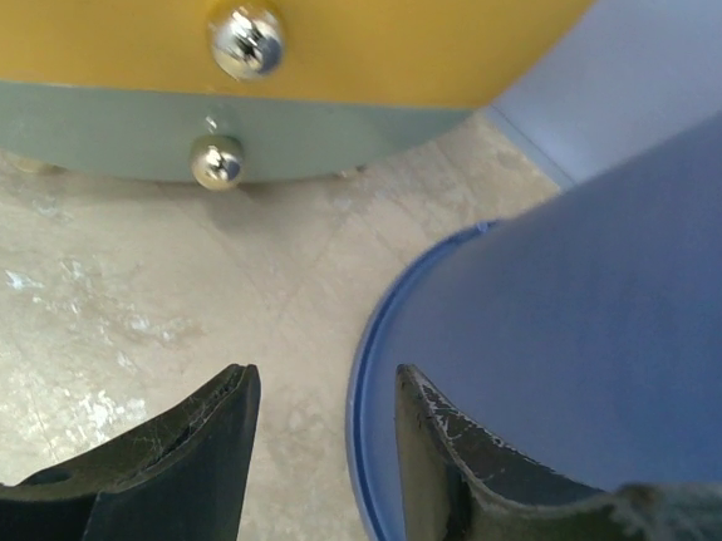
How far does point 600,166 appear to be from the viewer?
1.183 feet

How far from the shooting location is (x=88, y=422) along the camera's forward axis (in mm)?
231

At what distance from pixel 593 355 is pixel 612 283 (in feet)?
0.065

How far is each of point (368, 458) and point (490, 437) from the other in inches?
6.95

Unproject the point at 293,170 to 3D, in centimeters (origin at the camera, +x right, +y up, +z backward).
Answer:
(-3.2, 4.6, -25.2)

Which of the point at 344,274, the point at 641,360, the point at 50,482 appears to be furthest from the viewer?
the point at 344,274

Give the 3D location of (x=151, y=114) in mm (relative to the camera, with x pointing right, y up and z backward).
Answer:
(-75, 56, -193)

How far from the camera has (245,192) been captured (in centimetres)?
28.6

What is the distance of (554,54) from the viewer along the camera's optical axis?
1.069 ft

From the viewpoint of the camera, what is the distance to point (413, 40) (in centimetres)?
17.2

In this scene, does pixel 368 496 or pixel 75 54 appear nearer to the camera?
pixel 75 54

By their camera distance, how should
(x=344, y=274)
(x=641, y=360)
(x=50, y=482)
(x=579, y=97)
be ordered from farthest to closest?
(x=579, y=97) → (x=344, y=274) → (x=641, y=360) → (x=50, y=482)

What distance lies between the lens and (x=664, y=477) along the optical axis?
0.118 meters

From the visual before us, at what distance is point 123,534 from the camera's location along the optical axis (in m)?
0.059

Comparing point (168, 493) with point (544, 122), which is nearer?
point (168, 493)

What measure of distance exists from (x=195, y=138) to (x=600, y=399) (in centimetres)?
17.0

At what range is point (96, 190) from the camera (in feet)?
0.852

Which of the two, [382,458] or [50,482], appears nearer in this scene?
[50,482]

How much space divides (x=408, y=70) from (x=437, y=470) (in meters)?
0.146

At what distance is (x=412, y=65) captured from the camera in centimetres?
18.6

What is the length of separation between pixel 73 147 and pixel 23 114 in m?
0.025

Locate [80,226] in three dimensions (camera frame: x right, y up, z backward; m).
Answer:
(-0.133, 0.021, -0.253)

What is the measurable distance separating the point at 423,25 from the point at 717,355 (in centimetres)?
12.1
